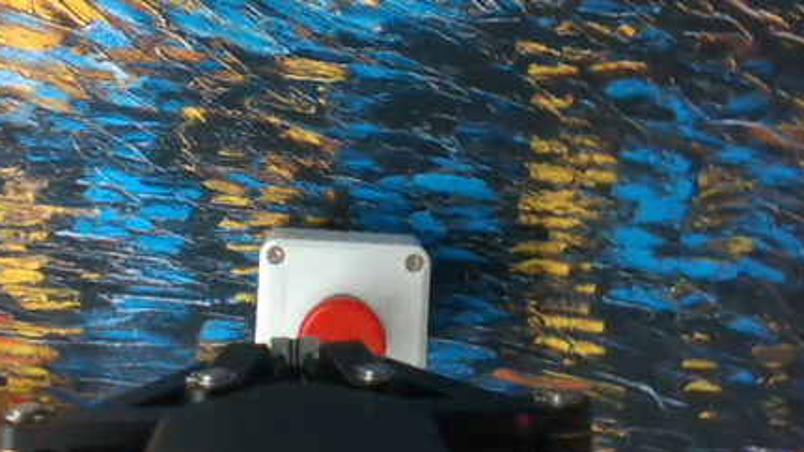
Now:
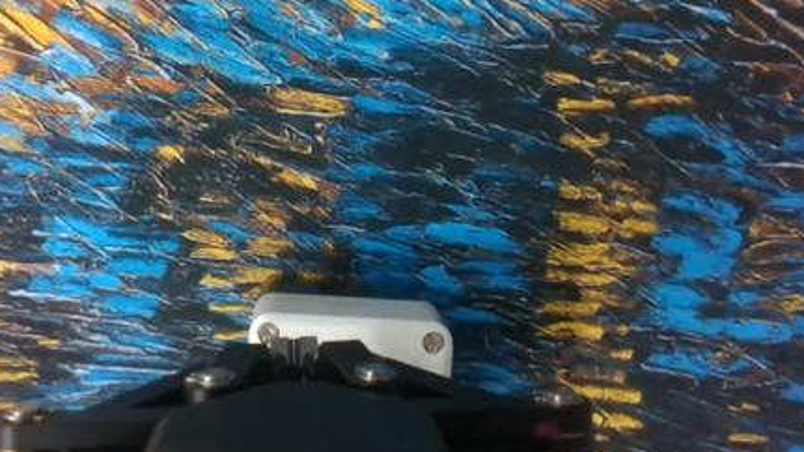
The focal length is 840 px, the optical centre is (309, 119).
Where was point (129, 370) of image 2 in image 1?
[158, 300]
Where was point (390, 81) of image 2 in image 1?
[382, 50]
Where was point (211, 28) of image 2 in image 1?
[228, 6]
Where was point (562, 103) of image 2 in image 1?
[532, 69]
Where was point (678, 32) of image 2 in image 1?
[633, 6]
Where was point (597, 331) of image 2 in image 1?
[564, 268]
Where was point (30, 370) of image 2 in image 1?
[74, 300]
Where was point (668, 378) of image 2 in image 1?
[628, 310]
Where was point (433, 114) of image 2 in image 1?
[420, 79]
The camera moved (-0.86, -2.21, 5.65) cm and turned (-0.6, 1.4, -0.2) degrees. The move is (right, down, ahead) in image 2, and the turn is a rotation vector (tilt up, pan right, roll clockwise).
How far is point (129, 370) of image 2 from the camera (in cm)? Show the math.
Match in image 1: (158, 300)
Lens distortion: small
Corrected for the turn = (158, 300) rotated by (0.6, -1.4, 0.2) degrees = (136, 291)
Shift in y = 291 - 370 = -79 px
Pixels from centre = 291 - 119 = 172 px
Depth = (focal length × move down - pixels from centre × move ahead) / shift = (840 × (-2.21) - 172 × 5.65) / (-79) = (-1856.4 - 971.8) / (-79) = -2828.2 / (-79) = 35.8 cm
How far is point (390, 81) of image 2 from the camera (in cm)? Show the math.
Match in image 1: (382, 50)
Lens distortion: small
Corrected for the turn = (382, 50) rotated by (0.6, -1.4, 0.2) degrees = (362, 41)
Shift in y = 41 - 81 = -40 px
Pixels from centre = 41 - 119 = -78 px
Depth = (focal length × move down - pixels from centre × move ahead) / shift = (840 × (-2.21) - (-78) × 5.65) / (-40) = (-1856.4 - (-440.7)) / (-40) = -1415.7 / (-40) = 35.4 cm
